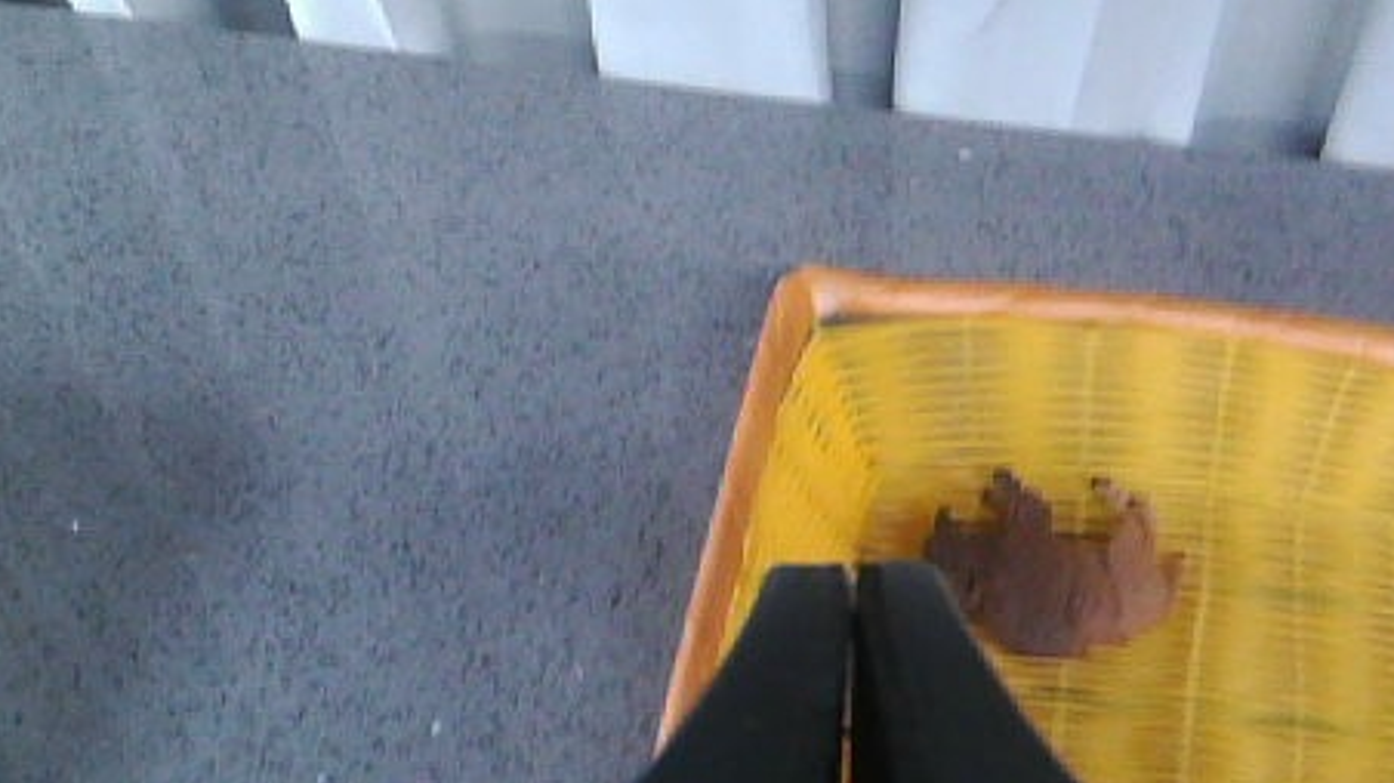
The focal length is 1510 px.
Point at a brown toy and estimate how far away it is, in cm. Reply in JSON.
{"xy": [1053, 565], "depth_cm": 47.6}
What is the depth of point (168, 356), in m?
0.560
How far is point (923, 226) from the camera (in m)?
0.608
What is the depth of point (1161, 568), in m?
0.497
